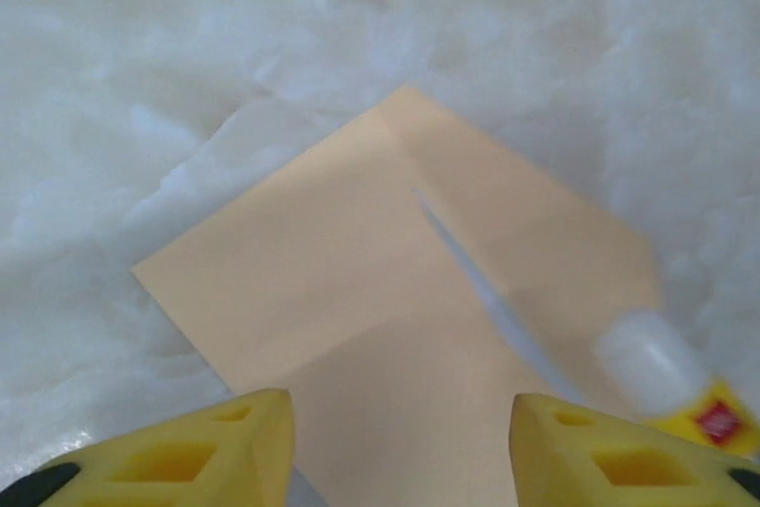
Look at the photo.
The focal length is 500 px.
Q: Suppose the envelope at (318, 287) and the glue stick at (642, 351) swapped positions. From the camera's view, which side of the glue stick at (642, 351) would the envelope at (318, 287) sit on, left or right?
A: Right
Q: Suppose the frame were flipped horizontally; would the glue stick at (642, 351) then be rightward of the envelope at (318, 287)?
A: No
